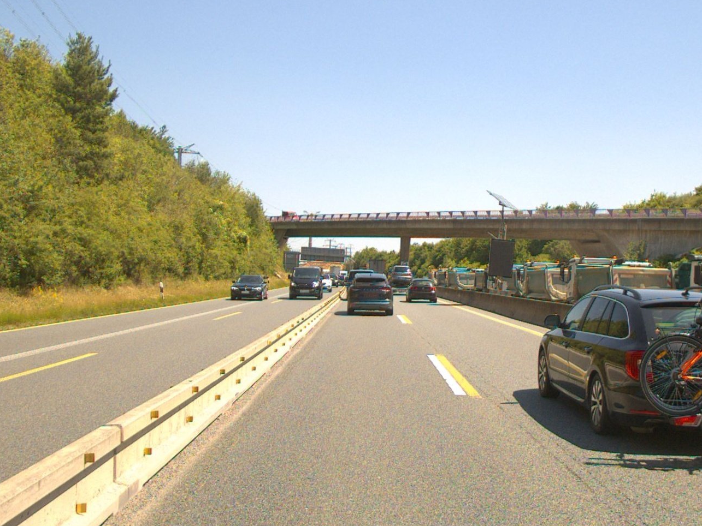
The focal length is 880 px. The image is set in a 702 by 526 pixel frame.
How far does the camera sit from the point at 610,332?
884 centimetres

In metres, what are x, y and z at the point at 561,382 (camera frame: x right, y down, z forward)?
(2.61, 1.42, 10.81)

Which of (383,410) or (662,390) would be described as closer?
(662,390)

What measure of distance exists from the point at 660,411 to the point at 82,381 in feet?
26.6

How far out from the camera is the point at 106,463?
5.59m

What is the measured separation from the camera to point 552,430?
885cm

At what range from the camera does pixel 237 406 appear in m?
10.2

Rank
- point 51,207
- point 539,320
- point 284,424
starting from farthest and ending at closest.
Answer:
point 51,207 → point 539,320 → point 284,424

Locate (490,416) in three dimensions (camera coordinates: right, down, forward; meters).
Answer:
(1.55, 1.63, 9.72)

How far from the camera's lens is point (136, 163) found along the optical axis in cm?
6505

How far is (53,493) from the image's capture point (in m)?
4.46

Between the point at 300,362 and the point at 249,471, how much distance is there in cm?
859

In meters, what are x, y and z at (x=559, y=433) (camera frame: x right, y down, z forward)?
(2.10, 1.64, 8.75)

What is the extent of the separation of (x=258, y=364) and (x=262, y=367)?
149mm

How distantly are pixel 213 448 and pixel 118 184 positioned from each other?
177 ft

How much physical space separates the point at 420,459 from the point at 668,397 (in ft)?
6.84

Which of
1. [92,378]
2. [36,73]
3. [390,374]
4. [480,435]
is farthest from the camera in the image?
[36,73]

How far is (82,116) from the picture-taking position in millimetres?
50694

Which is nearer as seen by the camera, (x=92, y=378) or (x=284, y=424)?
(x=284, y=424)

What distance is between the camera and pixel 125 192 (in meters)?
58.6

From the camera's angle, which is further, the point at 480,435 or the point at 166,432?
the point at 480,435

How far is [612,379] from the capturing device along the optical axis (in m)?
8.21

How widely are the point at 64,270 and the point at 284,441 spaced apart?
31958 mm
